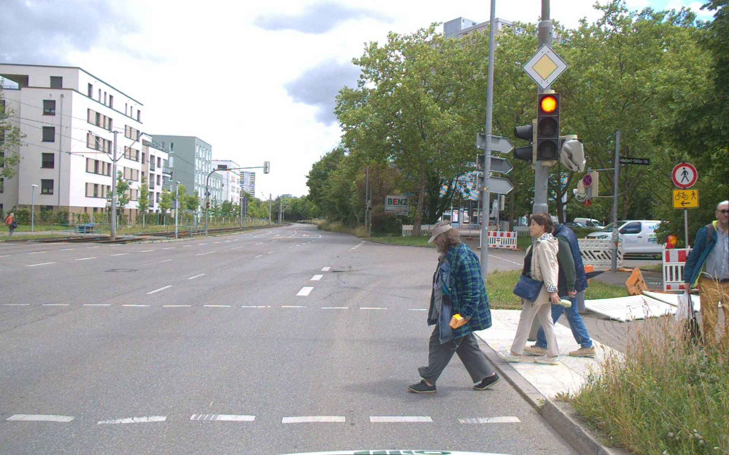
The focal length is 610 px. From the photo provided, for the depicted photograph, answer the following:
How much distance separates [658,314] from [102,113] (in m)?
84.1

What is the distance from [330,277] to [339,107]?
29380 mm

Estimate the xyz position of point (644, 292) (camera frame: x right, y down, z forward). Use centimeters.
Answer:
(531, 128, 1188)

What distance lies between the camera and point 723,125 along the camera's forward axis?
15.2 metres

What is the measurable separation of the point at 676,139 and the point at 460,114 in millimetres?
26533

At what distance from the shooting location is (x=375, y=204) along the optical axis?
2294 inches

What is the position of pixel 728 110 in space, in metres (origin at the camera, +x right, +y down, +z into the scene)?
(8.95, -2.69, 15.32)

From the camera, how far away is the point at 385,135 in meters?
43.4

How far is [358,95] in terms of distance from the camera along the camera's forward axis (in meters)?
44.2

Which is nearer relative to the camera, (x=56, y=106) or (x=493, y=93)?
(x=493, y=93)

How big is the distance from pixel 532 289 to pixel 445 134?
3479 cm

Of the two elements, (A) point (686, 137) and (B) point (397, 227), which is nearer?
(A) point (686, 137)

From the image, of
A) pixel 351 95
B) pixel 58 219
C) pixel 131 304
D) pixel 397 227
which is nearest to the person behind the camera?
pixel 131 304

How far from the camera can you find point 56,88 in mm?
71612

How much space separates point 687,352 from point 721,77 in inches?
593

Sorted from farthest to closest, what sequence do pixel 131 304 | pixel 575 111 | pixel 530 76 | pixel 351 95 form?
1. pixel 351 95
2. pixel 575 111
3. pixel 131 304
4. pixel 530 76

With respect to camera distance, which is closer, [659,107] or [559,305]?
[559,305]

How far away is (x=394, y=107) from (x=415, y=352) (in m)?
35.6

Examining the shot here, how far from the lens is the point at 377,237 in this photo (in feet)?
154

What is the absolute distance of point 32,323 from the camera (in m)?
8.97

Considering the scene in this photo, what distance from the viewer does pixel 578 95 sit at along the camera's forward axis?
131 ft

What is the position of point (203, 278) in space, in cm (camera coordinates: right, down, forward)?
(-430, 134, 1578)

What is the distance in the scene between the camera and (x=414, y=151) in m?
47.3
